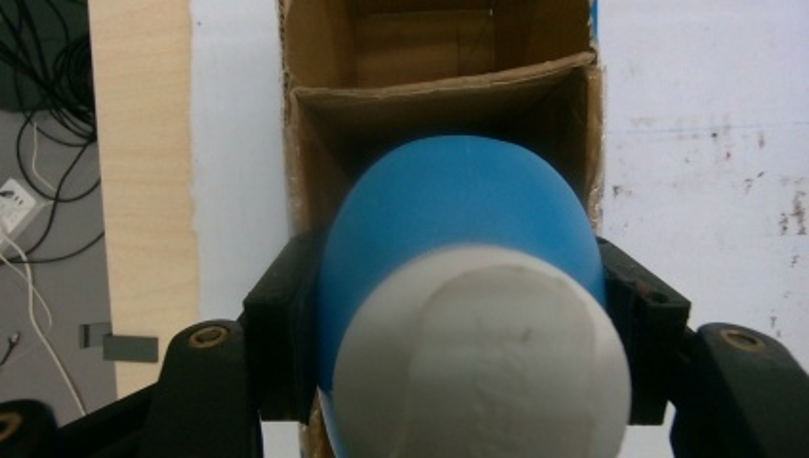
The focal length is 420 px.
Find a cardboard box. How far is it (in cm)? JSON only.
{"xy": [409, 71], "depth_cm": 28.9}
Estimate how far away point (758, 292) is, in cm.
28.9
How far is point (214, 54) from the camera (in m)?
0.304
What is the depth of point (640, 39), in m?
0.284
